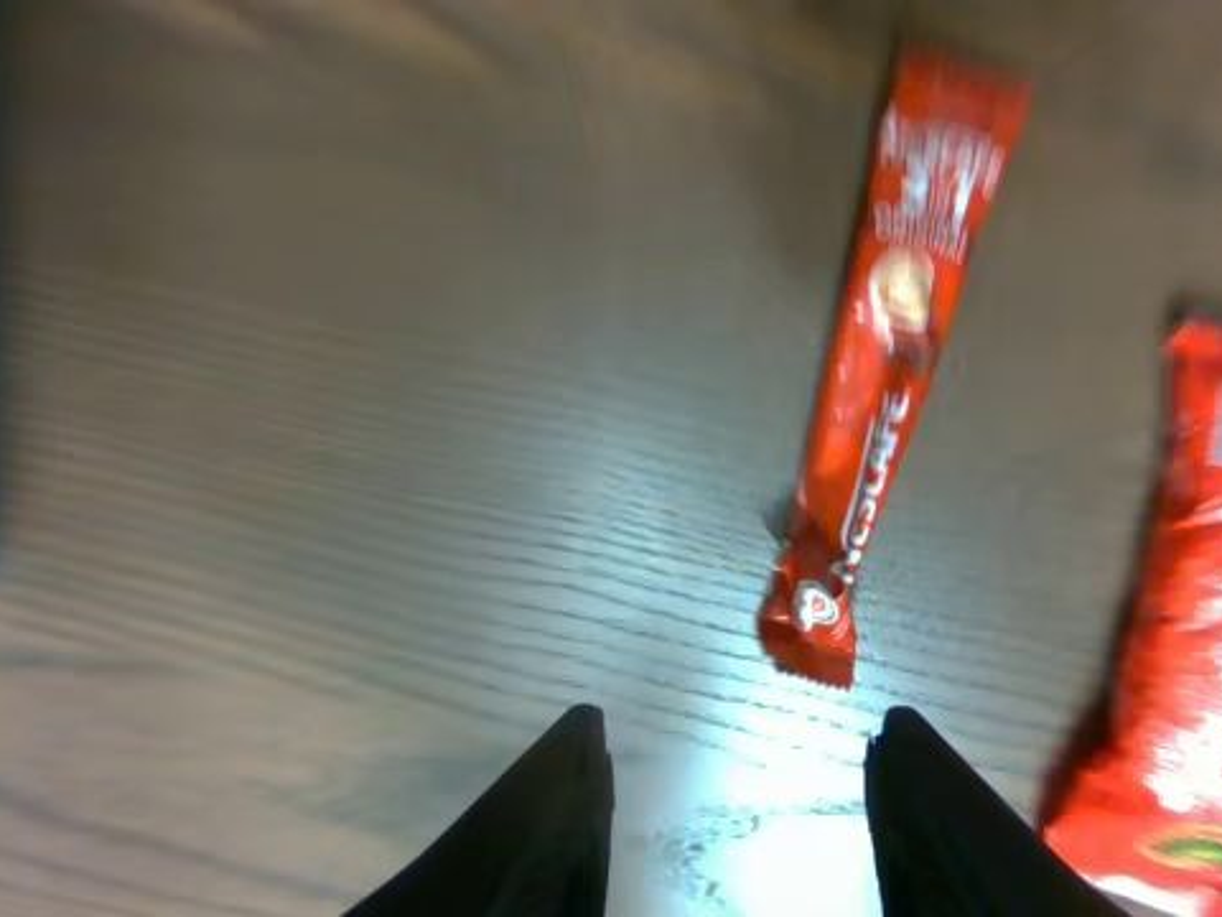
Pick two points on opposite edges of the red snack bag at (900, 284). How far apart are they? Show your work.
True span: about 15.2 cm
Endpoints: (784, 667), (967, 68)
Span in the image = sqrt((967 - 784)^2 + (667 - 68)^2) = 626 px
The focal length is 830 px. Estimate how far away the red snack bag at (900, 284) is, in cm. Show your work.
Distance = focal length * true span / span in the image = 830 * 15.2 / 626 = 20.2 cm
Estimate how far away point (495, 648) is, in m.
0.240
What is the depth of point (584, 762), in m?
0.083
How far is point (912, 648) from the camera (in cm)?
23.1
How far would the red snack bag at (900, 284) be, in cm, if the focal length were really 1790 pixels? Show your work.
Distance = focal length * true span / span in the image = 1790 * 15.2 / 626 = 43.5 cm
